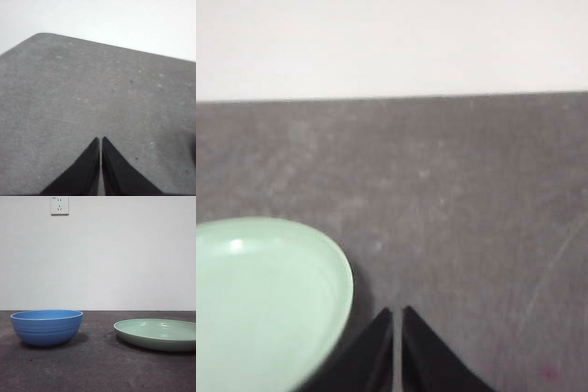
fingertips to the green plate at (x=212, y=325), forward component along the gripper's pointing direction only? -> roughly 14.3 centimeters
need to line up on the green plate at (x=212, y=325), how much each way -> left: 12.9 centimeters / down: 10.2 centimeters
